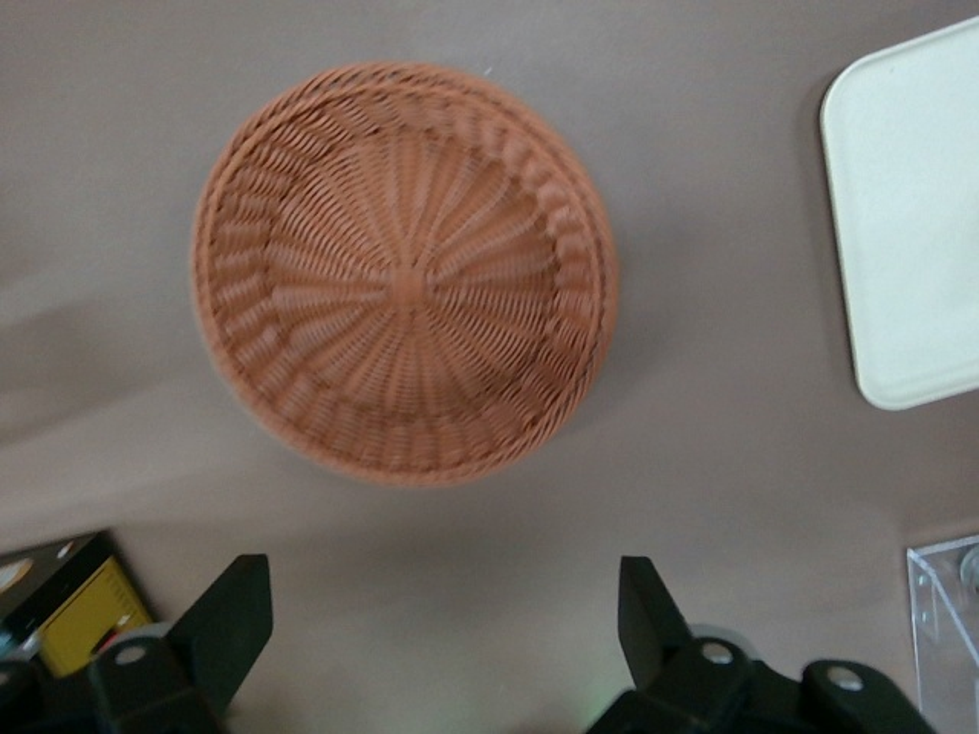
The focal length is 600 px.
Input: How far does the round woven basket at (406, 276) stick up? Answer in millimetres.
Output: Roughly 58 millimetres.
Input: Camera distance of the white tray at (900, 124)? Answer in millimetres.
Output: Roughly 410 millimetres.
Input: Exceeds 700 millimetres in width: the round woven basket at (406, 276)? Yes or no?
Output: No.
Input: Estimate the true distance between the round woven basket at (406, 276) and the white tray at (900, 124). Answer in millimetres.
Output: Roughly 364 millimetres.
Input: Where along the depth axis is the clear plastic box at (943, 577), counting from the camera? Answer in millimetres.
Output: Roughly 539 millimetres.
